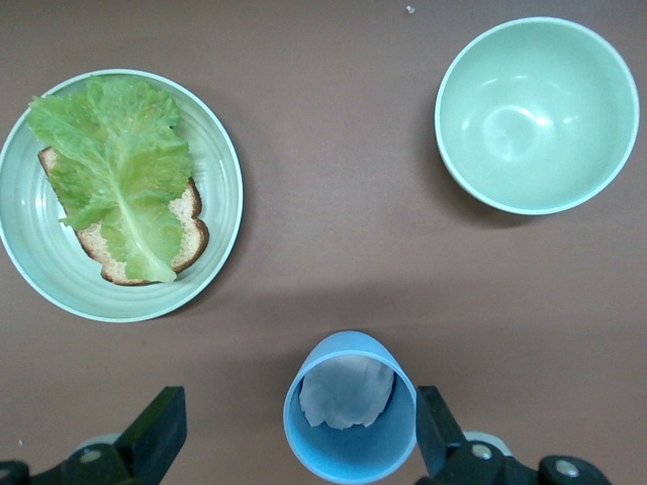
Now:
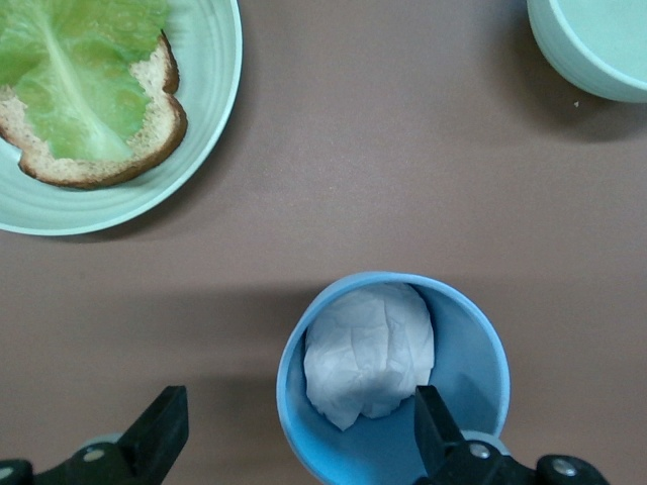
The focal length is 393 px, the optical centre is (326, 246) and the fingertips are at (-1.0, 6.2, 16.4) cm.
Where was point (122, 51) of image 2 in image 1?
[164, 194]
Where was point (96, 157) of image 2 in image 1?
[153, 278]
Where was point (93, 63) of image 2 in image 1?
[146, 207]
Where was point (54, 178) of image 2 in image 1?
[123, 281]
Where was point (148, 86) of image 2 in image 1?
[181, 215]
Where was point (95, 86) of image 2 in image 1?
[149, 226]
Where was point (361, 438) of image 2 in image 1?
[338, 442]
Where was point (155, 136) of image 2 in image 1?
[188, 249]
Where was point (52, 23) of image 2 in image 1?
[120, 187]
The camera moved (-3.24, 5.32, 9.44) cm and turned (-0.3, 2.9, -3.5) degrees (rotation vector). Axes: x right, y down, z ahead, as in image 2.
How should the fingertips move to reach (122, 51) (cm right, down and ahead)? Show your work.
In image 1: (164, 194)
Lens distortion: small
With the camera's turn undone = (164, 194) rotated by (0.3, -2.9, 3.5) degrees = (144, 180)
Shift in y = 180 - 51 = 129 px
Pixels from centre = 180 - 246 = -66 px
Depth = (focal length * move down - pixels from centre * move ahead) / shift = (393 * 5.32 - (-66) * 9.44) / 129 = (2090.76 - (-623.04)) / 129 = 2713.8 / 129 = 21.0 cm
Right of the camera ~ -11.0 cm
Down from the camera ~ -10.6 cm
From the fingertips = (right, down, depth) - fingertips = (-11.0, -10.6, 21.0) - (-1.0, 6.2, 16.4) = (-10.0, -16.8, 4.6) cm
Between the fingers? no
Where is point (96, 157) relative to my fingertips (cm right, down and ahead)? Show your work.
In image 1: (153, 278)
Lens distortion: small
With the camera's turn undone = (153, 278) rotated by (0.3, -2.9, 3.5) degrees = (127, 265)
Shift in y = 265 - 157 = 108 px
Pixels from centre = 265 - 246 = 19 px
Depth = (focal length * move down - pixels from centre * move ahead) / shift = (393 * 5.32 - 19 * 9.44) / 108 = (2090.76 - 179.36) / 108 = 1911.4 / 108 = 17.7 cm
Right of the camera ~ -10.5 cm
Down from the camera ~ -4.1 cm
From the fingertips = (right, down, depth) - fingertips = (-10.5, -4.1, 17.7) - (-1.0, 6.2, 16.4) = (-9.5, -10.3, 1.3) cm
Between the fingers? no
